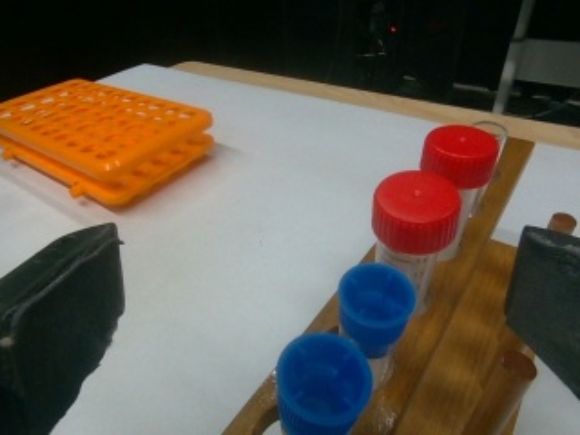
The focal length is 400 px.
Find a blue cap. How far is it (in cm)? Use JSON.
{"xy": [376, 290], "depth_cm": 8.8}
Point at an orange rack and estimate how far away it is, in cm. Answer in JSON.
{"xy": [109, 138], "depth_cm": 34.6}
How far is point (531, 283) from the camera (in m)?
0.07
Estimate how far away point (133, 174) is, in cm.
33.5
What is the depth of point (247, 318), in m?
0.23
